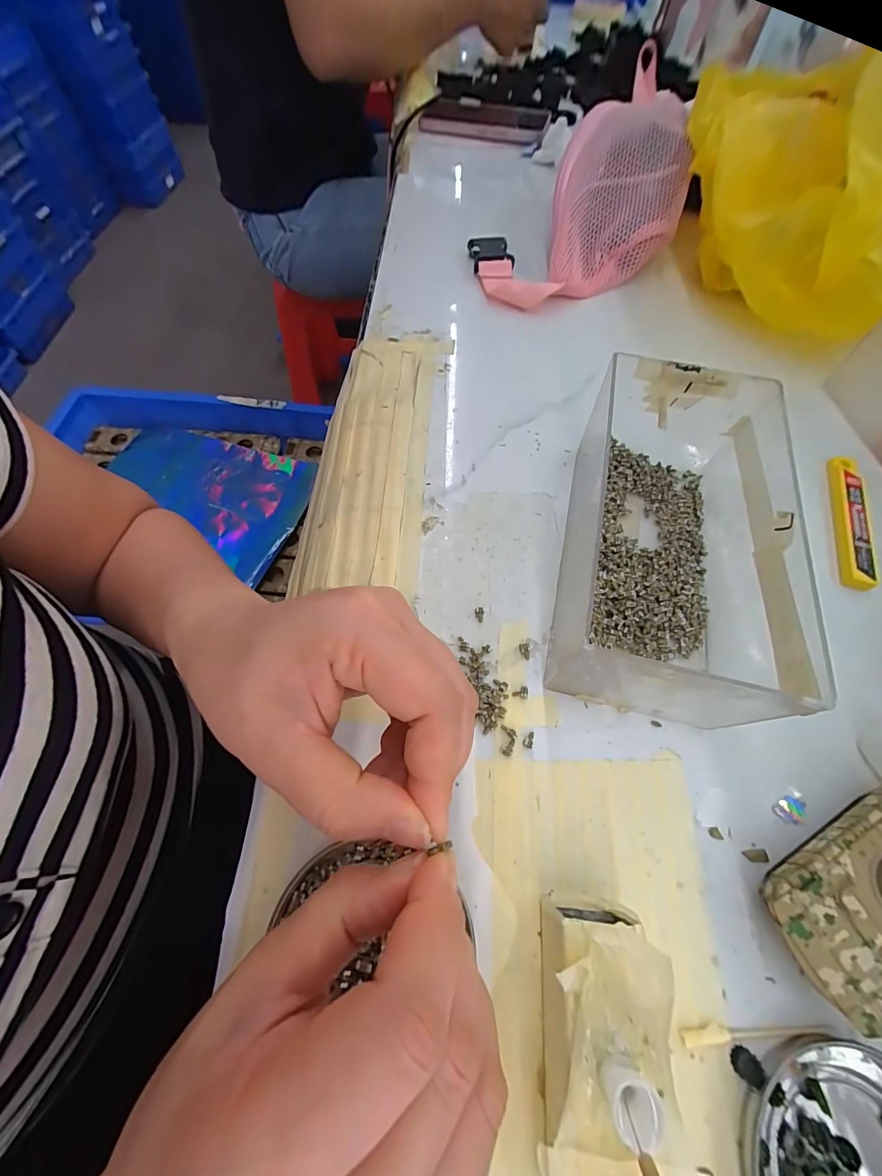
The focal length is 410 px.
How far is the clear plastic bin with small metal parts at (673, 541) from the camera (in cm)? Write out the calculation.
Opposite edges: (689, 364), (691, 726)
Real size ≈ 19.2 cm
Size in the image = sqrt((691 - 689)^2 + (726 - 364)^2) = 362 px
Distance = focal length * real size / size in the image = 410 * 19.2 / 362 = 21.7 cm
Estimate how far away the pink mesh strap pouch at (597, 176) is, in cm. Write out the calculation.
Opposite edges: (681, 99), (519, 310)
Real size ≈ 24.3 cm
Size in the image = sqrt((681 - 519)^2 + (310 - 99)^2) = 266 px
Distance = focal length * real size / size in the image = 410 * 24.3 / 266 = 37.5 cm
